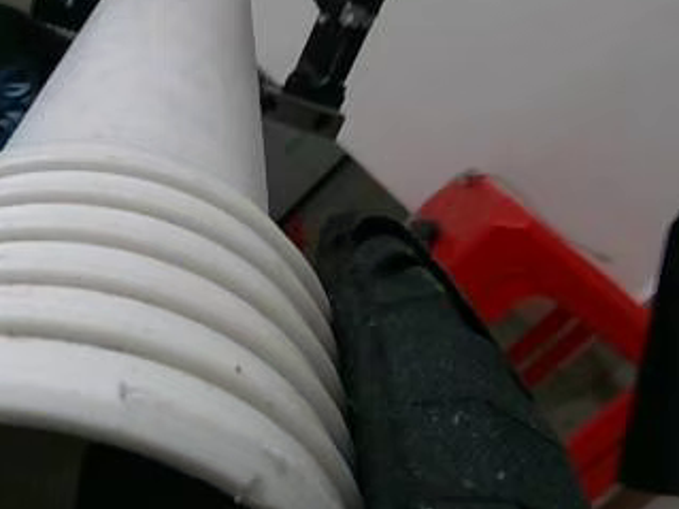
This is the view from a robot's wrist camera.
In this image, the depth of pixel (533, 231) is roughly 96.2 cm.
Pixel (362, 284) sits 7.9 cm from the camera.
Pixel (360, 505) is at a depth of 6.5 cm.
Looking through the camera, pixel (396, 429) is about 6.5 cm away.
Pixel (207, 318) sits 6.0 cm from the camera.
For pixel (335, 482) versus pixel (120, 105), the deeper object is pixel (120, 105).
